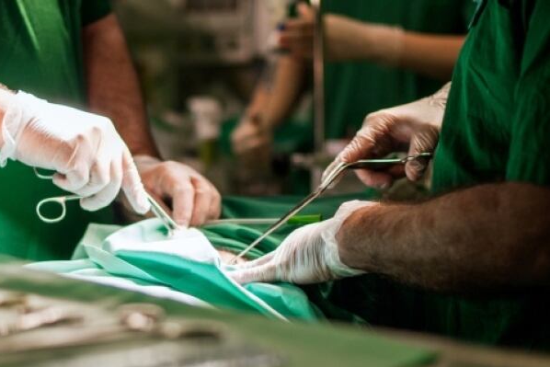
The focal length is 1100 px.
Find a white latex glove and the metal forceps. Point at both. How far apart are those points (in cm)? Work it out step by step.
White latex glove: pixel (73, 150), depth ≈ 100.7 cm
Metal forceps: pixel (326, 184), depth ≈ 104.8 cm
Gap across the image ≈ 23.9 cm
Depth gap = 104.8 - 100.7 = 4.1 cm
Straight-line distance = sqrt(gap across the image^2 + depth gap^2) = sqrt(23.9^2 + 4.1^2) = 24.2 cm
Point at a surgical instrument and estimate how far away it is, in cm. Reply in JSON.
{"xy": [115, 331], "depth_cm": 70.0}
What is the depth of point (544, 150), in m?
0.827
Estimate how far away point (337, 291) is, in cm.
101.0
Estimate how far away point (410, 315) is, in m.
1.000
